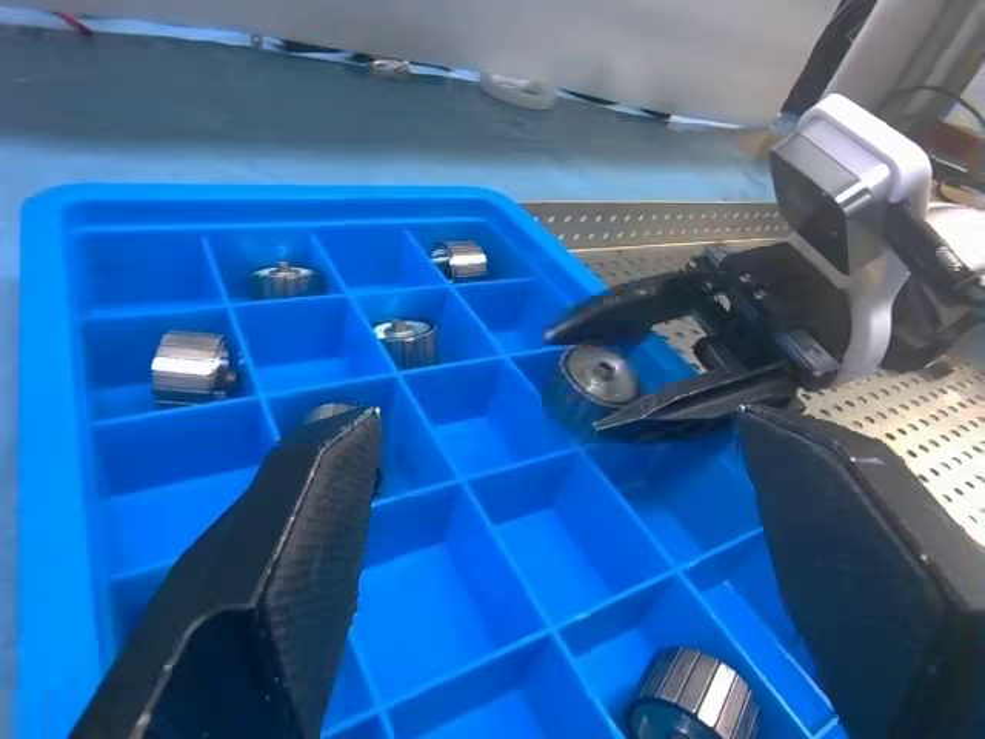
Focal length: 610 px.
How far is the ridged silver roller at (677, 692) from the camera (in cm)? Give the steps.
Actual size ≈ 3.4 cm
Opposite edges: (637, 692), (751, 692)
Size in pixels = 751 − 637 = 114 px
Depth = focal length × actual size / size in pixels = 610 × 3.4 / 114 = 18.2 cm
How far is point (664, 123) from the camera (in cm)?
80.2
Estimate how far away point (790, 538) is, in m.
0.09
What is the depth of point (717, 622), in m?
0.19
